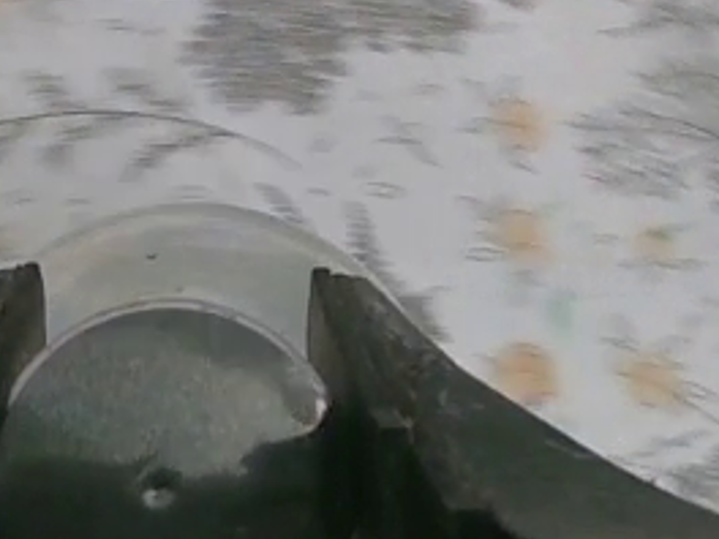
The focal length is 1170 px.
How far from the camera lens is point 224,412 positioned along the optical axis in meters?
0.105

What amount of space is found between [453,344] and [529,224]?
4.4 cm

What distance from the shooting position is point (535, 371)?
36.0 centimetres

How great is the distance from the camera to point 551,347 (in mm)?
362

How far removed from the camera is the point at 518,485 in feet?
0.273

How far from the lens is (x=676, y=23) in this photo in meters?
0.383

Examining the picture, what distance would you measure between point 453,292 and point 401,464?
10.52 inches

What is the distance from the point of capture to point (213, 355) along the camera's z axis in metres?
0.106

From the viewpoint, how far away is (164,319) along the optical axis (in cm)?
10.7

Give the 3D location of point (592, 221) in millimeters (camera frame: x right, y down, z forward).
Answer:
(70, -16, 369)

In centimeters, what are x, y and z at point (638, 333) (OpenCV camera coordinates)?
(8.2, 1.8, 36.6)

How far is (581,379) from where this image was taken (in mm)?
361

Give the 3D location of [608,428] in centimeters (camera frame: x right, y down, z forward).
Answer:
(7.1, 4.5, 36.0)

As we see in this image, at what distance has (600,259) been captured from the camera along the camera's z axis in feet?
1.207

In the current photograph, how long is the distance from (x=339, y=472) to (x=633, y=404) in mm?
267
